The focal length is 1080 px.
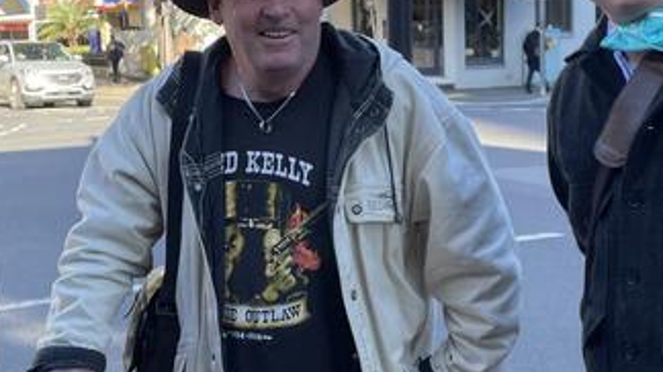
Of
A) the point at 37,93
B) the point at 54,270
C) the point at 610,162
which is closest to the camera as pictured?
the point at 610,162

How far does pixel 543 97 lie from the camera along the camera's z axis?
84.2 ft

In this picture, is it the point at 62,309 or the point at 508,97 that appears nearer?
the point at 62,309

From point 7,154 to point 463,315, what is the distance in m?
14.1

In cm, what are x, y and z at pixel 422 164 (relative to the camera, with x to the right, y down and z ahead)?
(21, -5, 251)

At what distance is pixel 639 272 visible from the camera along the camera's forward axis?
2.19 m

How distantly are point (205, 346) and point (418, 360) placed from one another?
1.70 ft

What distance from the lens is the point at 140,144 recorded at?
263 cm

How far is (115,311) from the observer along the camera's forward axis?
101 inches

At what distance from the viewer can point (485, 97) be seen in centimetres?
2619

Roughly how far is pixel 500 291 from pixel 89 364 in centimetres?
96

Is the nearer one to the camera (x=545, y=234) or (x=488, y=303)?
(x=488, y=303)

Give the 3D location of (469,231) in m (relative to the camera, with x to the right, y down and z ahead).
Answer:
(0.32, 0.10, 2.52)

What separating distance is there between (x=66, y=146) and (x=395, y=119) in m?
14.6

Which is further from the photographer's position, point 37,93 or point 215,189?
point 37,93

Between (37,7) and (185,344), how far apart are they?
4900 centimetres

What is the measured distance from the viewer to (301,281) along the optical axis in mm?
2509

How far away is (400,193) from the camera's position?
2507mm

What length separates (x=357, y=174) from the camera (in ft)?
8.11

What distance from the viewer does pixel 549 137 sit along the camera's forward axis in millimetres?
2632

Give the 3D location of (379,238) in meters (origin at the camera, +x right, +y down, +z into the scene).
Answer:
(0.11, 0.12, 2.50)

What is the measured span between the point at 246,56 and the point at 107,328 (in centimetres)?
72

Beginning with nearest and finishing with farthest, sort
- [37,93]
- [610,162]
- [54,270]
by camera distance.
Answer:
[610,162], [54,270], [37,93]
